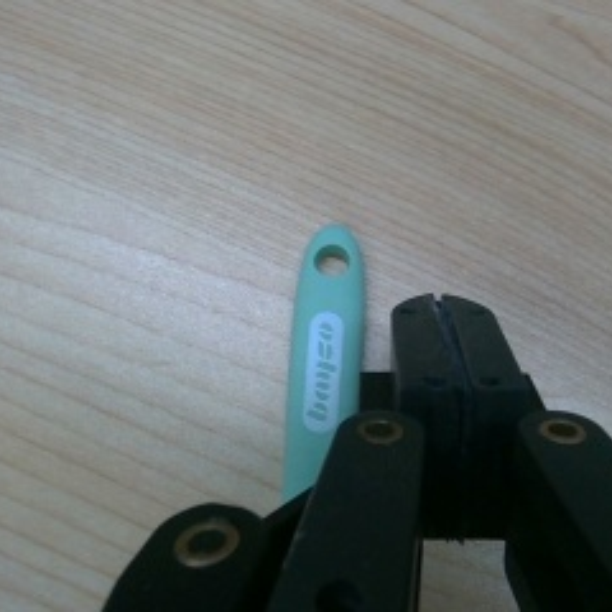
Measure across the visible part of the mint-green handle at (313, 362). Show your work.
Actual size ≈ 1.5 cm
Edges: (289, 360), (360, 366)
Apparent size = √((360 − 289)² + (366 − 360)²) = 71 px
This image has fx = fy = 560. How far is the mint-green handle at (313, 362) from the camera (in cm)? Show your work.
Depth = focal length × actual size ÷ apparent size = 560 × 1.5 ÷ 71 = 11.8 cm
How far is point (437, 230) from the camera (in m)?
0.131
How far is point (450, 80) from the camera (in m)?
0.143
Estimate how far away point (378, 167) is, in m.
0.135
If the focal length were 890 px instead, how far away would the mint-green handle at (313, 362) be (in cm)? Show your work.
Depth = focal length × actual size ÷ apparent size = 890 × 1.5 ÷ 71 = 18.8 cm
